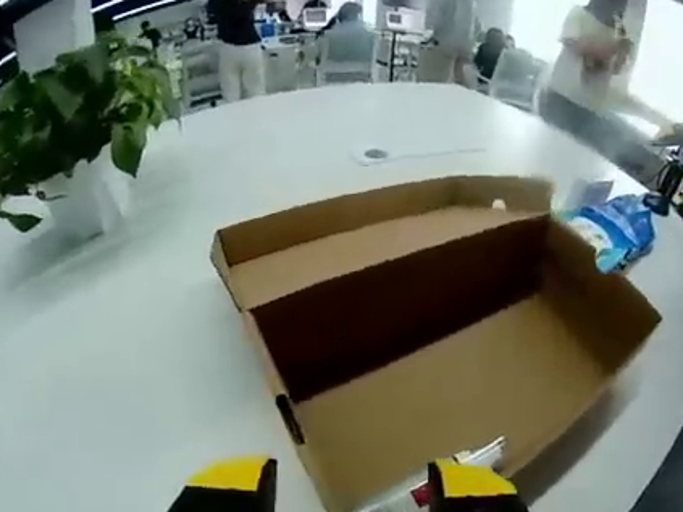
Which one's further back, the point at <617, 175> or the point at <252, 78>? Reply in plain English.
My answer is the point at <252, 78>.
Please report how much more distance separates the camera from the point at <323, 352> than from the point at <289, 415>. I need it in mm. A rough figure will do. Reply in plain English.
The point at <323, 352> sits 85 mm further back.
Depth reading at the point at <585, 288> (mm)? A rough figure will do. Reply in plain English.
Somewhere near 262 mm.
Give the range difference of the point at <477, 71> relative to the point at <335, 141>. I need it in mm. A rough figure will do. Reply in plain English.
1929 mm behind.
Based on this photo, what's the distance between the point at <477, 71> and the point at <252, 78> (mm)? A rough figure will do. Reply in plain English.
~1888 mm
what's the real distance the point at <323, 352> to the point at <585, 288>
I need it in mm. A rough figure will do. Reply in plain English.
They're about 249 mm apart.
